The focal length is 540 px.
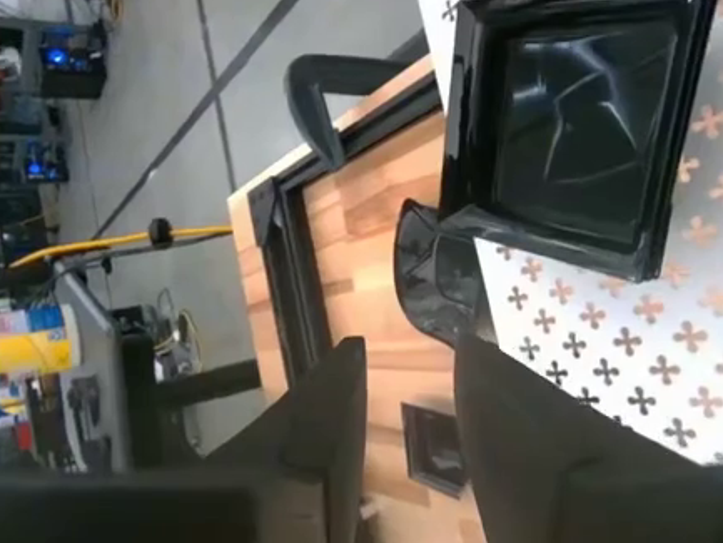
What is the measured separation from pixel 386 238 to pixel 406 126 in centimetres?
9.0

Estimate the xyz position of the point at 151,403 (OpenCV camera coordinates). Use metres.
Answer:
(-0.292, 0.183, 0.753)

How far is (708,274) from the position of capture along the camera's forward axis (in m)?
0.126

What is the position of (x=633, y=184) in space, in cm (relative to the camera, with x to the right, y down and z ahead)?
(6.2, -2.0, 12.4)

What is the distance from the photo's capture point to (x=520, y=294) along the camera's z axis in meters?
0.172

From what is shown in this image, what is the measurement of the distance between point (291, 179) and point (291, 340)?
0.164 metres

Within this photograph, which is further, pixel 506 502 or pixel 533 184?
pixel 533 184

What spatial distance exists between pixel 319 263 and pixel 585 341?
0.382m

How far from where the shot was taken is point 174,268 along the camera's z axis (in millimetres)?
3604

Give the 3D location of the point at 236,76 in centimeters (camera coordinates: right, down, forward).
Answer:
(-57.7, -90.1, 248.5)

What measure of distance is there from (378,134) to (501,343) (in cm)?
26.2

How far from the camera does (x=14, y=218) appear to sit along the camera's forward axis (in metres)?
5.499

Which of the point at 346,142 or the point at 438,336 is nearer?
the point at 438,336

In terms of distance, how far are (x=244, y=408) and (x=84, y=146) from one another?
12.223 feet

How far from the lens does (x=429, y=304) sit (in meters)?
0.368

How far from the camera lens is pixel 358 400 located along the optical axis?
8.0cm

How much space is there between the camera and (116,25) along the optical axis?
3996mm

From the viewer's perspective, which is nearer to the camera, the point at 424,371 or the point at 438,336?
the point at 438,336

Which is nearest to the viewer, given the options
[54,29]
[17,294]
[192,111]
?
[17,294]

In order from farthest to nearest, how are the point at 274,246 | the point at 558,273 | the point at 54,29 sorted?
the point at 54,29
the point at 274,246
the point at 558,273

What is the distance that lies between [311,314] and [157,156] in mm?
3372

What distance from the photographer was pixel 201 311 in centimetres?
329.2

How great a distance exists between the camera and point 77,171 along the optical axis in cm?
555.4
